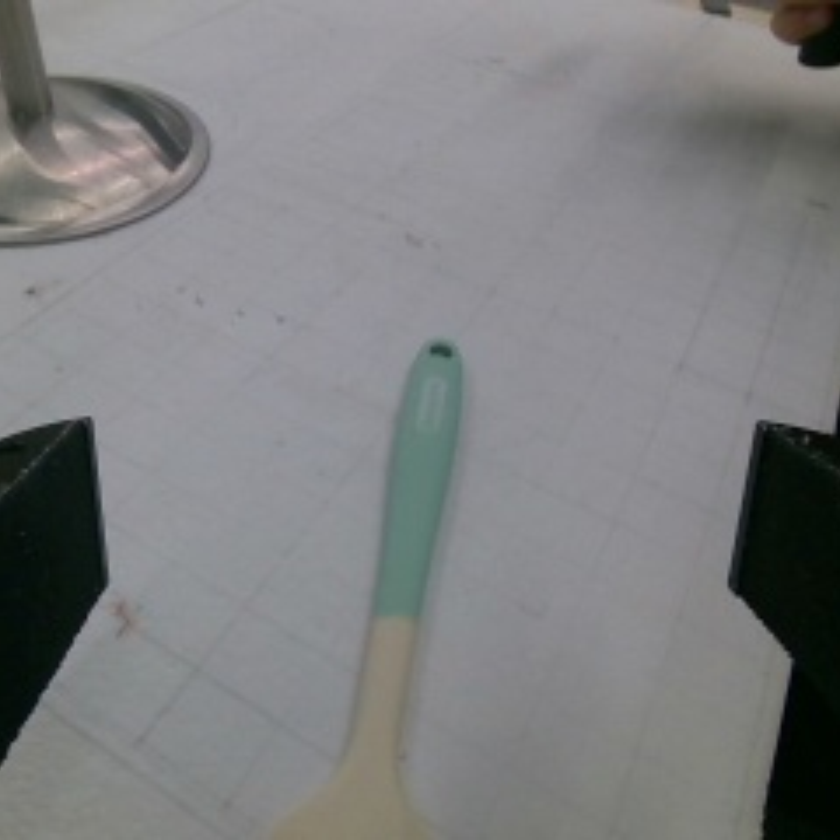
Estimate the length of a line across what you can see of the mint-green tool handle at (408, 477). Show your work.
Actual size ≈ 1.7 cm
Opposite edges: (388, 474), (447, 484)
Size in pixels = √((447 − 388)² + (484 − 474)²) = 60 px
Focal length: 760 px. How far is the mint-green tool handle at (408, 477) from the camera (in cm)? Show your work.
Distance from the camera = focal length × actual size / size in pixels = 760 × 1.7 / 60 = 21.5 cm
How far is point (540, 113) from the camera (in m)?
0.399
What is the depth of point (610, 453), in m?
0.235
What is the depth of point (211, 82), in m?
0.399
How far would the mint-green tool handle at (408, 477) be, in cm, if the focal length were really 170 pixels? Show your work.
Distance from the camera = focal length × actual size / size in pixels = 170 × 1.7 / 60 = 4.8 cm
